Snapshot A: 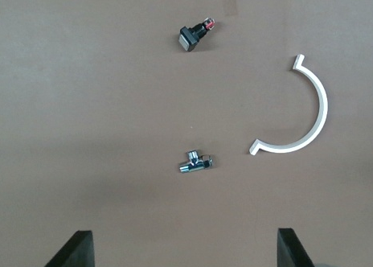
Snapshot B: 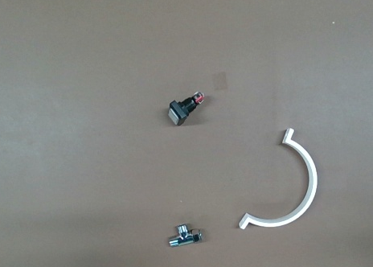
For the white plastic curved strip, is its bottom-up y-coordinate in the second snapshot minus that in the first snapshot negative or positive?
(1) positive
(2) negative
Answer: 2
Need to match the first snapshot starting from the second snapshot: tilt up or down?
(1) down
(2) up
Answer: 1
